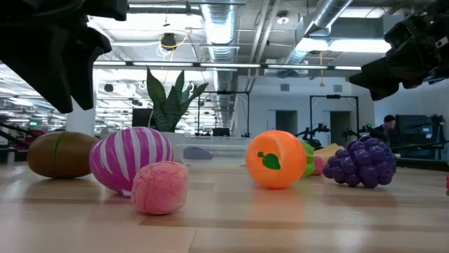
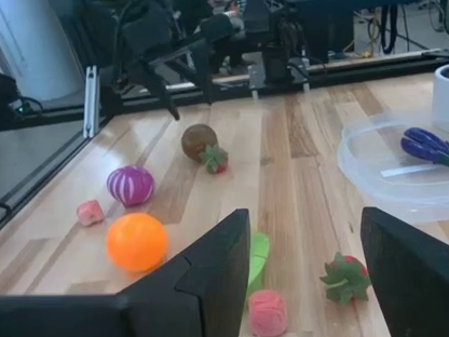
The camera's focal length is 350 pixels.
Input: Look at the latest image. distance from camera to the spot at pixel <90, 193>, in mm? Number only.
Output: 504
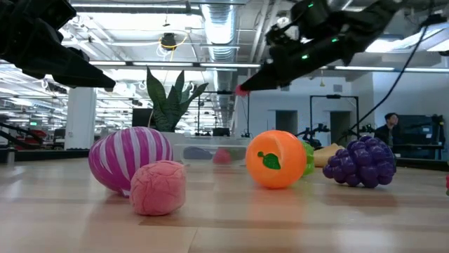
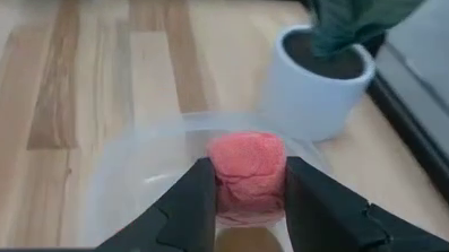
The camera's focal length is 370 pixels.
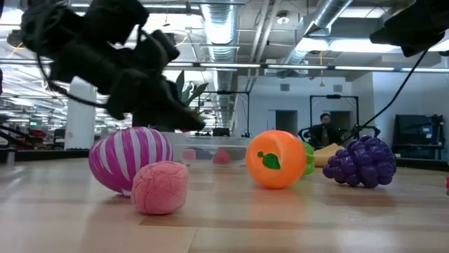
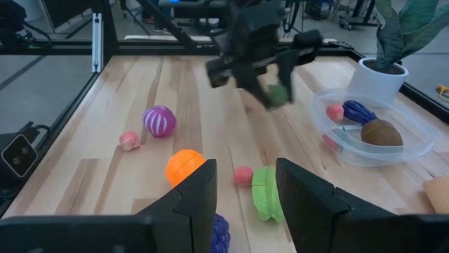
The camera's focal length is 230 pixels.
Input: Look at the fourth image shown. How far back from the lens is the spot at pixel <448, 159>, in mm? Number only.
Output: 353
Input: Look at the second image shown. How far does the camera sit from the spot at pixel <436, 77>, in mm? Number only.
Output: 441
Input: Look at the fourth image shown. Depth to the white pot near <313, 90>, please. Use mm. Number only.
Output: 320
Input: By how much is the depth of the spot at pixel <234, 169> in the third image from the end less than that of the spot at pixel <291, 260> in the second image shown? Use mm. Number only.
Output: 210
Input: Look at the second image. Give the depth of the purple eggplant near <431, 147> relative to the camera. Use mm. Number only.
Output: 370
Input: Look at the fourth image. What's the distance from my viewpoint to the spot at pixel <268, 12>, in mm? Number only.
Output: 539
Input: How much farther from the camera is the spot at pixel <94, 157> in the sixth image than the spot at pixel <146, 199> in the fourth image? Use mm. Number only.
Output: 53
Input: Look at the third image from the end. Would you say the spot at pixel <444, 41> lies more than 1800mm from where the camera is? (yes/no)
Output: Yes.
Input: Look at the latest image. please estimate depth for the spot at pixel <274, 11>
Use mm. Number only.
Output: 304
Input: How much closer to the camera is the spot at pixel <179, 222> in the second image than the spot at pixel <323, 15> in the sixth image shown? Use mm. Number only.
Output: 4210
